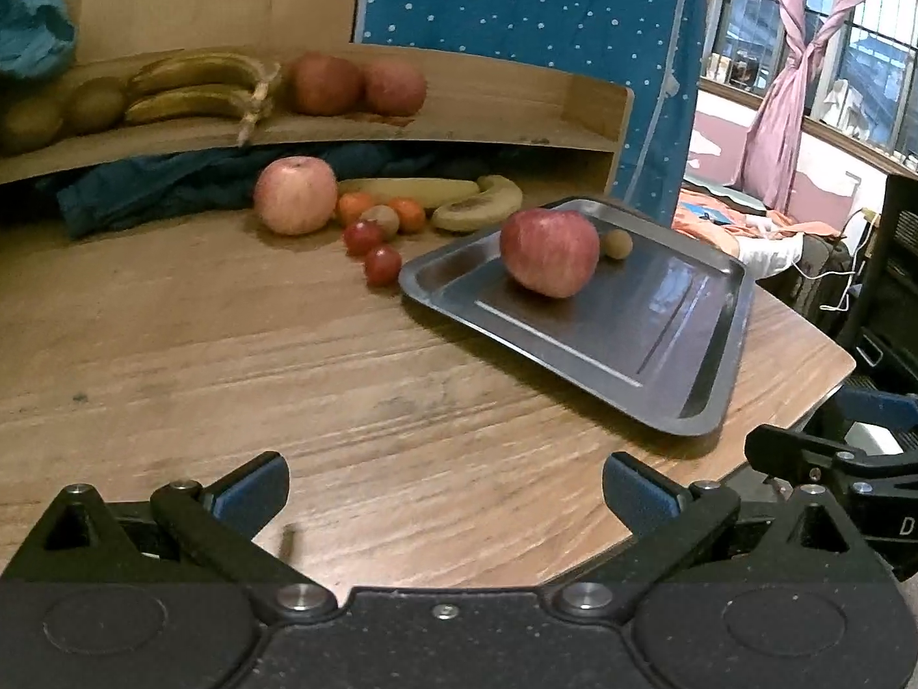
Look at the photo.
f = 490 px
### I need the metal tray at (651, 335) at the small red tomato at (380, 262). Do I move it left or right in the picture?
left

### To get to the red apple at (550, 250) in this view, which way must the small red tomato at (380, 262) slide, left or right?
right

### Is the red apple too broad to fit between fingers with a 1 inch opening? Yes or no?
yes

